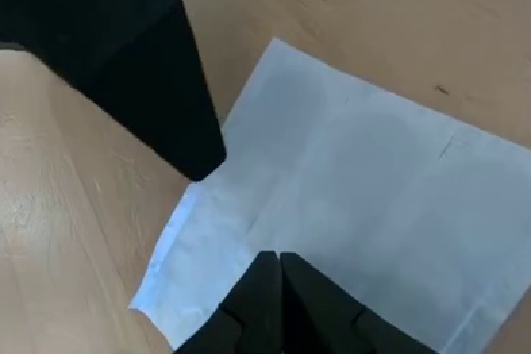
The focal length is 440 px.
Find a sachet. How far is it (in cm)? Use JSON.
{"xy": [391, 188], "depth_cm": 10.4}
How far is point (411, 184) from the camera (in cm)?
10.2
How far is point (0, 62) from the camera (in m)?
0.219
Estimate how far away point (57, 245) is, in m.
0.165
